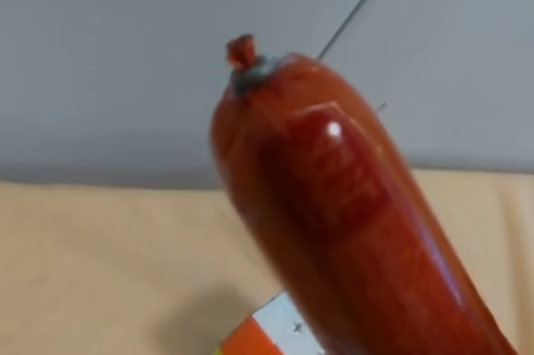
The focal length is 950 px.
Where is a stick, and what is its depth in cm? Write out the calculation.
Position in the image: (363, 235)
Endpoints: (299, 308), (438, 225)
Size in pixels = √((438 − 299)² + (308 − 225)²) = 162 px
Physical size ≈ 2.7 cm
Depth = focal length × physical size / size in pixels = 950 × 2.7 / 162 = 15.8 cm
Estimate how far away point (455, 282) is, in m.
0.158
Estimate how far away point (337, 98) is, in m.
0.146
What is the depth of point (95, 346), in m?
0.476
